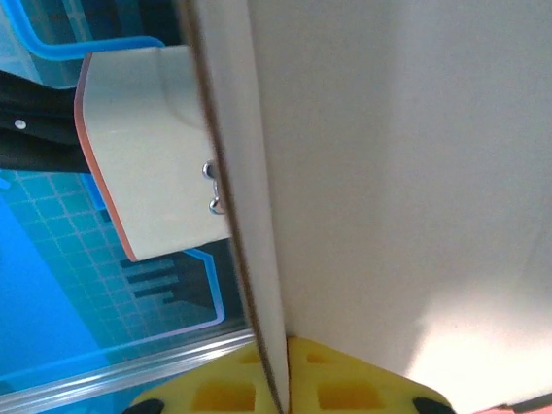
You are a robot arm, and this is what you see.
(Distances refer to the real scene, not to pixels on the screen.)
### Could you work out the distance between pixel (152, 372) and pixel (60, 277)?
32.7cm

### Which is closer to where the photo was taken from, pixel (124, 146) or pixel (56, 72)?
pixel (124, 146)

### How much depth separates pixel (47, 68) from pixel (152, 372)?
39.1cm

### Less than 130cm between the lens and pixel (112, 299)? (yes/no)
yes

